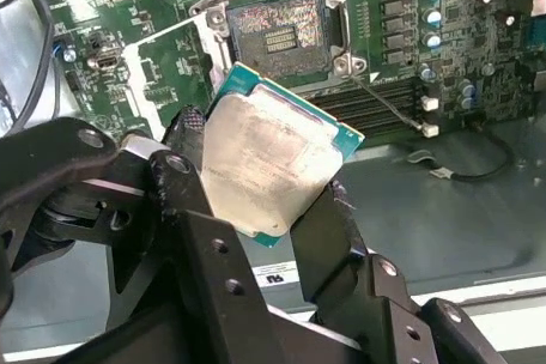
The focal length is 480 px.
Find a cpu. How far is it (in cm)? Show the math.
Position in the image: (271, 170)
Edges: (205, 125), (319, 193)
Span in pixels = √((319 − 205)² + (193 − 125)²) = 133 px
Physical span ≈ 3.9 cm
Distance = focal length × physical span ÷ span in pixels = 480 × 3.9 ÷ 133 = 14.1 cm
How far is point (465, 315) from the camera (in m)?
0.112
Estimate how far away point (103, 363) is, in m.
0.063
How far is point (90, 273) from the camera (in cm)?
30.3
